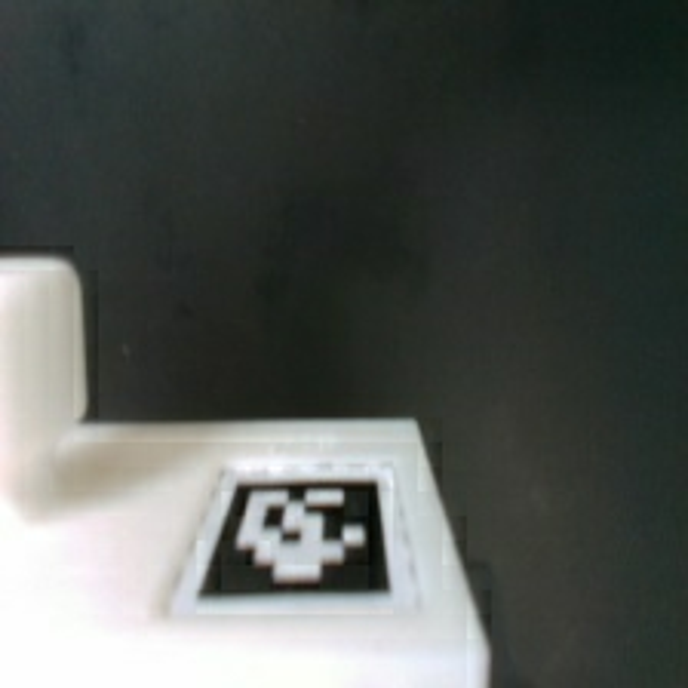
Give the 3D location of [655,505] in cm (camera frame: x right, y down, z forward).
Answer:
(8.2, 2.5, 12.9)

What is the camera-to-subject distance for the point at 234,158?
116mm

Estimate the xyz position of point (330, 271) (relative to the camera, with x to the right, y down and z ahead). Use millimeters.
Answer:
(-5, -9, 120)

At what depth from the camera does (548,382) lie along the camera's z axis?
0.124 meters

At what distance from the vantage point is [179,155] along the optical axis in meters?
0.116

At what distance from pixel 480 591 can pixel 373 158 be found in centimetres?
7.4

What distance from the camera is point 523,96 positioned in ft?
0.367

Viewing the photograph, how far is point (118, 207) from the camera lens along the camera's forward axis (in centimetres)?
11.9

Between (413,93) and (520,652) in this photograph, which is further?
(520,652)

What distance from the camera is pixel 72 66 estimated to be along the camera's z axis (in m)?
0.113

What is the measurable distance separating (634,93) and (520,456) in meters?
0.055

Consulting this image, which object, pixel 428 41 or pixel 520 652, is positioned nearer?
pixel 428 41

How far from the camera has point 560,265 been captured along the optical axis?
119mm

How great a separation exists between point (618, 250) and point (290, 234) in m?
0.080

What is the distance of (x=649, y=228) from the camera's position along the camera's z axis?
117mm

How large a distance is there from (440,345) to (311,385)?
34 millimetres

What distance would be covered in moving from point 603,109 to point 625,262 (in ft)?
0.072

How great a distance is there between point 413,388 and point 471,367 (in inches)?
0.59

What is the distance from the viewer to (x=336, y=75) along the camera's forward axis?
112 mm

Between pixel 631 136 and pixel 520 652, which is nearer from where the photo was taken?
pixel 631 136

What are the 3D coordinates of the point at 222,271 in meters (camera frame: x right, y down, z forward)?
(-0.032, -0.009, 0.121)
